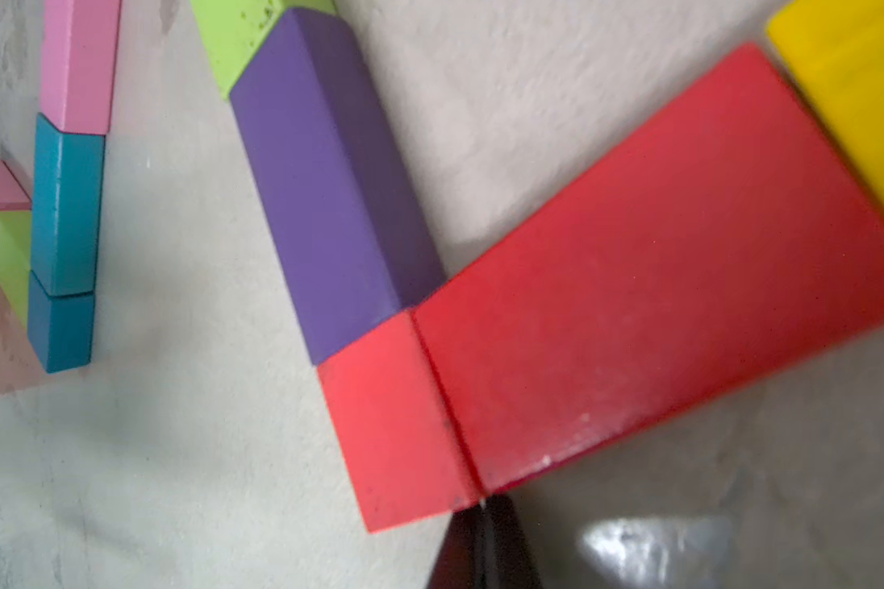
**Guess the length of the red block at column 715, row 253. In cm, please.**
Approximately 6cm.

